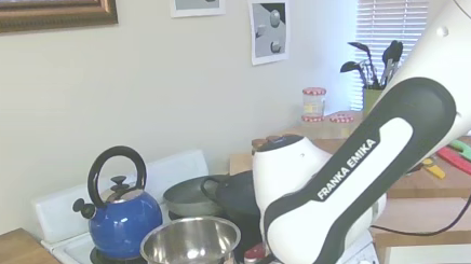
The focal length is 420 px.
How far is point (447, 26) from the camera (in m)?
0.365
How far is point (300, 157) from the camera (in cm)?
55.2
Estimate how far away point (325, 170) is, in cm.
43.0
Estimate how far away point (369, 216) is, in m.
0.505
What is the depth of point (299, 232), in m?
0.457
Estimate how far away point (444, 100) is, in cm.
35.4
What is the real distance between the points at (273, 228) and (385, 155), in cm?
14.8
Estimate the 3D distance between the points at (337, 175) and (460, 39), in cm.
15.4
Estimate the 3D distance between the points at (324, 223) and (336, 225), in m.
0.012
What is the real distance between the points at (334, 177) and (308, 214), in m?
0.051
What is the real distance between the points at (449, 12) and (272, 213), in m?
0.256
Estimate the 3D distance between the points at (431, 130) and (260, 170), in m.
0.246
